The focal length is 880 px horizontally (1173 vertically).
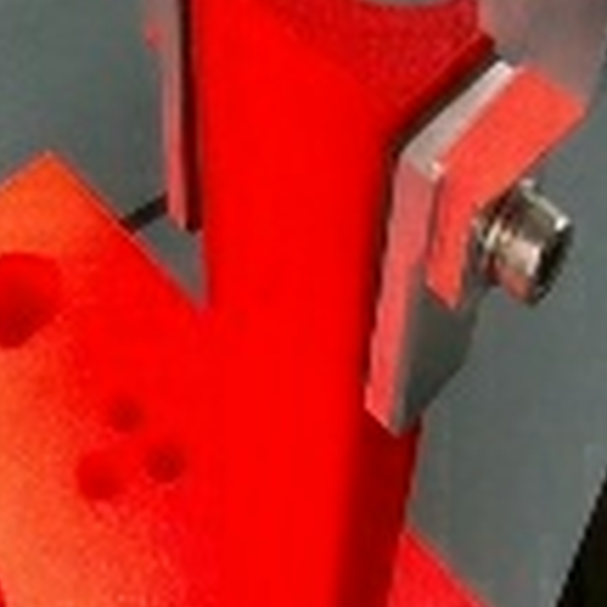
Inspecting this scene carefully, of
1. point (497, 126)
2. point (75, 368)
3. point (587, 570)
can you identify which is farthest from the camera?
point (75, 368)

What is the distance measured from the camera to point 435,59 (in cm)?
12.7

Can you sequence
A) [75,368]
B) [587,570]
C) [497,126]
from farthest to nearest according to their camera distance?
[75,368]
[587,570]
[497,126]

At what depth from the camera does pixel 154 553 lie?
0.819 feet

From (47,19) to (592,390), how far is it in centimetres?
24.7

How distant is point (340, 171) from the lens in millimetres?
132

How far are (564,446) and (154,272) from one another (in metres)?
0.160

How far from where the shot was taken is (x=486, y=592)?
301 mm

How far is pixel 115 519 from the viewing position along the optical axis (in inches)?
10.07

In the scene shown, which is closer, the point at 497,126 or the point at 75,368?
the point at 497,126

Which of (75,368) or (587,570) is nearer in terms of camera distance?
(587,570)

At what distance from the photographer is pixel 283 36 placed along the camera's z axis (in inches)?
5.06

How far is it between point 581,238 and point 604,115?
2.66 inches

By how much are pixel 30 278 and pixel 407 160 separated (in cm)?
22.7

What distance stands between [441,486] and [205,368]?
97 mm

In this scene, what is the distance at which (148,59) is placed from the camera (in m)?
0.388

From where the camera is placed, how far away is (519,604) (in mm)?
300

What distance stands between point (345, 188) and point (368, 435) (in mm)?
42

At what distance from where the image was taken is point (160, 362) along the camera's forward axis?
0.288 metres

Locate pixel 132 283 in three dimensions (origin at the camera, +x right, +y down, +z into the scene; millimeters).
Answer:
(-60, -5, 307)

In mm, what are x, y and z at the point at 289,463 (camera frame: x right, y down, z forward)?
(-3, 24, 175)

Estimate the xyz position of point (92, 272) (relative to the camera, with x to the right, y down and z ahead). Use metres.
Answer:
(-0.074, -0.008, 0.309)
